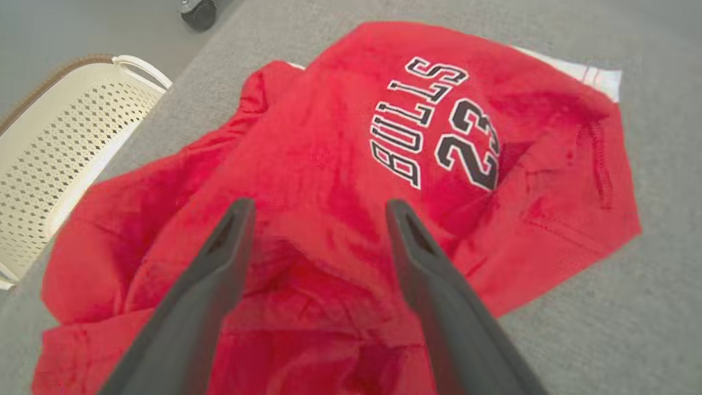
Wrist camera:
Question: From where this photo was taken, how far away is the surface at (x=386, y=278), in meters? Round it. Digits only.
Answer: 0.12

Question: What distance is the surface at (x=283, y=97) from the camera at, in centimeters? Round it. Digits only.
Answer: 16

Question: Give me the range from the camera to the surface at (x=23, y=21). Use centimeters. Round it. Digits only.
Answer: 80

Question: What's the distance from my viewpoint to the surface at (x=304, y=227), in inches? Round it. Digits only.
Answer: 5

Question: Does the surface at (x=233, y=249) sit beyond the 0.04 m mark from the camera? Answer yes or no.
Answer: yes

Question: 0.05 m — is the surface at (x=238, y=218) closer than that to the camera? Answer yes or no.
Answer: no

